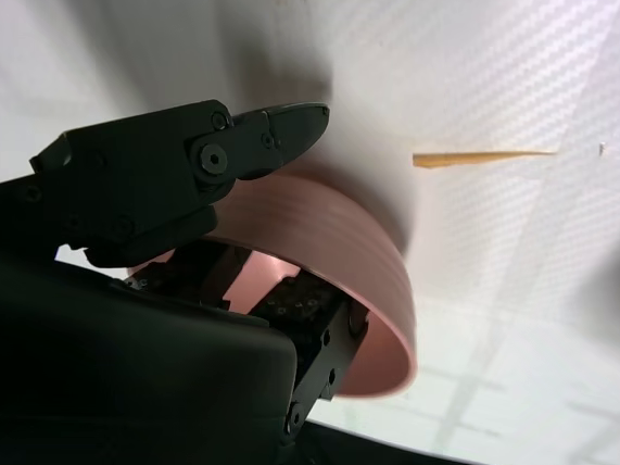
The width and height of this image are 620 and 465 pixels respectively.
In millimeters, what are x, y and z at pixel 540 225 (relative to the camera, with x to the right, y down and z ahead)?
(87, -3, 161)

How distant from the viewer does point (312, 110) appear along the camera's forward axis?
11.4 centimetres

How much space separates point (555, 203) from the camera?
0.15 m

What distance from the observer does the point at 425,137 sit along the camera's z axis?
0.482 feet

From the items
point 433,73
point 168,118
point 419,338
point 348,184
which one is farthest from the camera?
point 419,338

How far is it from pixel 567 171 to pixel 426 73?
57 mm

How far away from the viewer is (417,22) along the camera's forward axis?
0.12m

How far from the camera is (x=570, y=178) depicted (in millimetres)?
140

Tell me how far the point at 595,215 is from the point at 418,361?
0.17m

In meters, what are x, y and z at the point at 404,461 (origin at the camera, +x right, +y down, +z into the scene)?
(0.168, 0.408, 0.751)

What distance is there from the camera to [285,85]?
0.15 m

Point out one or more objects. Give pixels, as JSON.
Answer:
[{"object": "bowl", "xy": [358, 261]}]

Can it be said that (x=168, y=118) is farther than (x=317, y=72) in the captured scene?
No

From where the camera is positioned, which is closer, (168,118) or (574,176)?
(168,118)

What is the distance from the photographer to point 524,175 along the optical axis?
14.5cm

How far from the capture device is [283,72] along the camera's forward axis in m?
0.15

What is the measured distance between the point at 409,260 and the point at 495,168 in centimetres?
7.0

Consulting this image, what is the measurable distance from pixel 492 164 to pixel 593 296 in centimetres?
8.8
